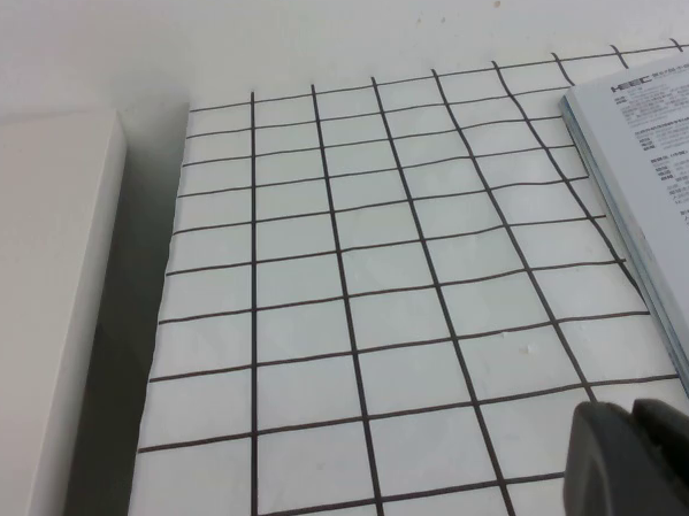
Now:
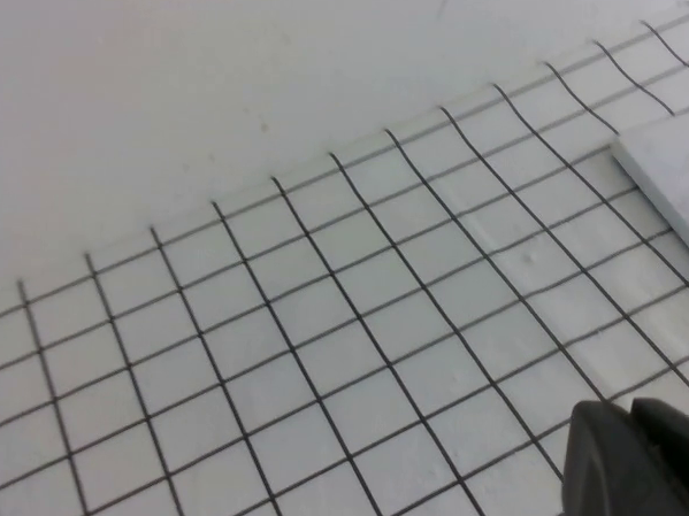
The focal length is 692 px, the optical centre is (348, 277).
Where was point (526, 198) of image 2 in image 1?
out of view
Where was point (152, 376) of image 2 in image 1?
[343, 160]
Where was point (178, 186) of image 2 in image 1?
[408, 35]
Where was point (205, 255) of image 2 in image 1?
[414, 97]
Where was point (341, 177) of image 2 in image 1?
[559, 65]
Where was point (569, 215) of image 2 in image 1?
out of view
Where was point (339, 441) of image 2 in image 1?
[505, 226]
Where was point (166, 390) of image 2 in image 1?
[353, 170]
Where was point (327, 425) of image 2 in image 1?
[495, 215]
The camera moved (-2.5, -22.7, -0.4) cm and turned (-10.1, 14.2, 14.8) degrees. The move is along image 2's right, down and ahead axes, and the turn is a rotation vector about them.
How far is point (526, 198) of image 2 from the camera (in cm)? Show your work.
Match in image 1: out of view, so can't triangulate
Estimated depth ≈ 56.2 cm
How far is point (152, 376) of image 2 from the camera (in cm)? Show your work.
Match in image 1: (343, 160)
Lens distortion: small
Without the rotation = (343, 160) rotated by (10.1, -14.2, -14.8) degrees = (115, 52)
Parallax in y = 52 - 376 = -324 px
Pixels from centre = 52 - 277 = -225 px
Depth = (focal length * move down - pixels from centre * move ahead) / parallax = (692 * (-22.7) - (-225) * (-0.4)) / (-324) = (-15708.4 - 90) / (-324) = -15798.4 / (-324) = 48.8 cm
